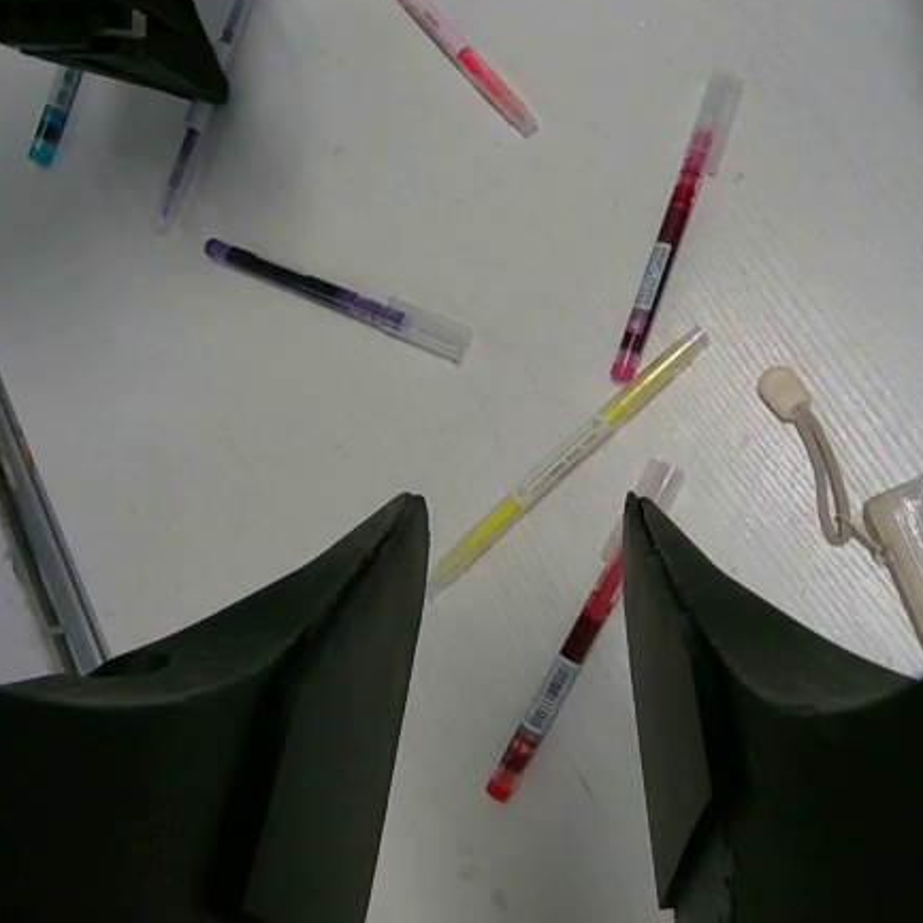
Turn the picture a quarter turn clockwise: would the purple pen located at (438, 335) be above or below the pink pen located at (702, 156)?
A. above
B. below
A.
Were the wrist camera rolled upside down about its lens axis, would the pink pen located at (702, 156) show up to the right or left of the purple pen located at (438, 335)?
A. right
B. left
B.
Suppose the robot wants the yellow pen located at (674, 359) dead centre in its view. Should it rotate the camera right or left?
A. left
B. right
B.
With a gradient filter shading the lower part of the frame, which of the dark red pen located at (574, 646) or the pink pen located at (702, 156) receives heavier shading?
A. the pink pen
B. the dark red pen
B.
